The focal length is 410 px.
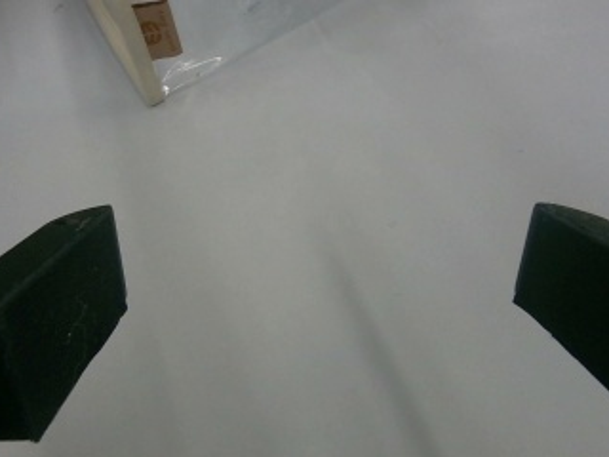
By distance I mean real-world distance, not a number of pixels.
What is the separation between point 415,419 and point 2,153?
261 mm

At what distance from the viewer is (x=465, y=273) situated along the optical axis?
0.191 metres

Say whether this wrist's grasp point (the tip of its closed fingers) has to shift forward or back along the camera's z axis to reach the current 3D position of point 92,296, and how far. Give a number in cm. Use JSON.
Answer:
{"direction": "back", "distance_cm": 3.7}

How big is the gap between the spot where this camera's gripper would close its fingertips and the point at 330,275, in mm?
83

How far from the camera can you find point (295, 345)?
0.596 feet

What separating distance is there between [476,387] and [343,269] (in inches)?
2.90

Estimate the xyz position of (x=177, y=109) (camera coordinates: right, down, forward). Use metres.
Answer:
(-0.074, -0.070, 0.239)

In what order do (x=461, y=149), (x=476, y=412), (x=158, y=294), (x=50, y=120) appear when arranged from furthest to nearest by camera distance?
(x=50, y=120), (x=461, y=149), (x=158, y=294), (x=476, y=412)

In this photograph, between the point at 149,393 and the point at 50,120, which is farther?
the point at 50,120

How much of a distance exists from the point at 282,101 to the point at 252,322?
0.126 metres

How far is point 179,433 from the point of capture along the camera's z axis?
6.67 inches

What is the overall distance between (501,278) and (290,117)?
0.136m

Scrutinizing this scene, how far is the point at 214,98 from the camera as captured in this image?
0.789 ft

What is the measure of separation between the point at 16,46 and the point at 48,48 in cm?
2.5

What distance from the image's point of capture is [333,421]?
169mm

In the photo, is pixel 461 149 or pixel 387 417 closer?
pixel 387 417

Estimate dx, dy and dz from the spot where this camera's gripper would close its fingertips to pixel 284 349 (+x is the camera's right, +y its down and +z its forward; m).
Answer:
(-0.014, 0.045, 0.069)

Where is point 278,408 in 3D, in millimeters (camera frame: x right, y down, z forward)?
(-11, 75, 172)

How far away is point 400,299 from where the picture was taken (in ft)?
0.616

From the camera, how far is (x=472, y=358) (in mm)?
176

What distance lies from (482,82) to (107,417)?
0.832 feet

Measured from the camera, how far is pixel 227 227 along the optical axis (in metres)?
0.206

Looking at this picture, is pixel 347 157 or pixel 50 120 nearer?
pixel 347 157

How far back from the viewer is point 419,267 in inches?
7.61

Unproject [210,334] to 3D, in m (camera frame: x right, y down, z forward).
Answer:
(-0.043, 0.048, 0.185)

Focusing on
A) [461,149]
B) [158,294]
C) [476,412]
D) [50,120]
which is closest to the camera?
[476,412]

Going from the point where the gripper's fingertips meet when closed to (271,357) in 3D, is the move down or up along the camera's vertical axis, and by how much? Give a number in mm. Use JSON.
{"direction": "down", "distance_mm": 48}
